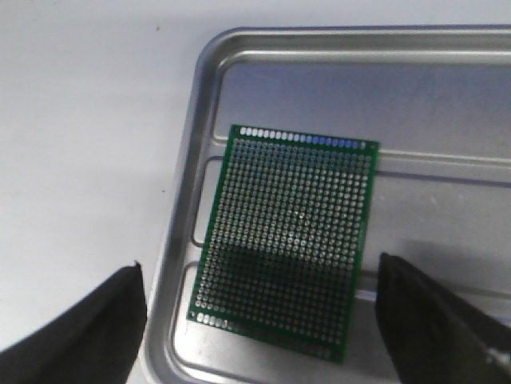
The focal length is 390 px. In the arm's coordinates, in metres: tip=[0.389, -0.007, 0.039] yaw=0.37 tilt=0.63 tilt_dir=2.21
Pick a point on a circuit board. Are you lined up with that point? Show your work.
Circuit board: pixel (287, 241)
Where the gripper would land if lowered straight down: (279, 289)
Error right in the image: about 0.003 m
Error up in the image: about 0.017 m
Image right, in the arm's axes = (cos(yaw), sin(yaw)) = (cos(0.37), sin(0.37)) = (0.932, 0.362)
Image up, in the arm's axes = (-sin(yaw), cos(yaw)) = (-0.362, 0.932)
Move = error right * image right + error up * image up = 0.003 * (0.932, 0.362) + 0.017 * (-0.362, 0.932) = (-0.003, 0.017) m
New position = tip + move = (0.389, -0.007) + (-0.003, 0.017) = (0.386, 0.010) m
Distance to move = sqrt((-0.003)^2 + 0.017^2) = 0.017 m
Lined up (within 0.02 m)? 0.017 < 0.02, so yes
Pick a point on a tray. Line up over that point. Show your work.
Tray: pixel (180, 241)
Where the gripper would land if lowered straight down: (279, 289)
Error right in the image: about -0.041 m
Error up in the image: about 0.019 m
Image right, in the arm's axes = (cos(yaw), sin(yaw)) = (cos(0.37), sin(0.37)) = (0.932, 0.362)
Image up, in the arm's axes = (-sin(yaw), cos(yaw)) = (-0.362, 0.932)
Move = error right * image right + error up * image up = -0.041 * (0.932, 0.362) + 0.019 * (-0.362, 0.932) = (-0.045, 0.003) m
New position = tip + move = (0.389, -0.007) + (-0.045, 0.003) = (0.344, -0.004) m
Distance to move = sqrt((-0.045)^2 + 0.003^2) = 0.045 m
Lined up before moving (within 0.02 m)? 0.045 >= 0.02, so no
